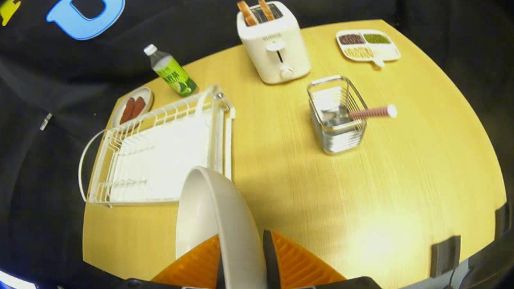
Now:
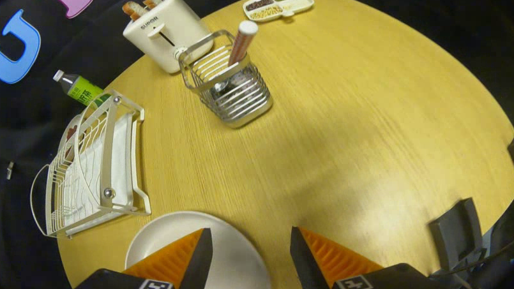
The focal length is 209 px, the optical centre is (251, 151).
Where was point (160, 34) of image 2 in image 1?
[278, 51]
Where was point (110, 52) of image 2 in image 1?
[193, 37]
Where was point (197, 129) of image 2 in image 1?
[294, 145]
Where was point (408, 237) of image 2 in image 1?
[417, 252]
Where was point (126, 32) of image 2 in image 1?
[244, 37]
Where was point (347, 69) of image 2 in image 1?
[413, 130]
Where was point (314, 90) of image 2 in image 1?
[388, 141]
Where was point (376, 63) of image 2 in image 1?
[432, 129]
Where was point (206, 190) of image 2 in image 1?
[296, 196]
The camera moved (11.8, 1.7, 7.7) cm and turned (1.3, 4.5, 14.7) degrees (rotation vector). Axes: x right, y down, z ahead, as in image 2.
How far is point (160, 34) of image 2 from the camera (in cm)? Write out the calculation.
Same point in image 1: (278, 51)
Lens distortion: too large to triangulate
Depth by eye: about 27.2 cm
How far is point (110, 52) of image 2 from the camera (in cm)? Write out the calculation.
Same point in image 1: (193, 37)
Lens distortion: too large to triangulate
Depth by eye: about 49.3 cm
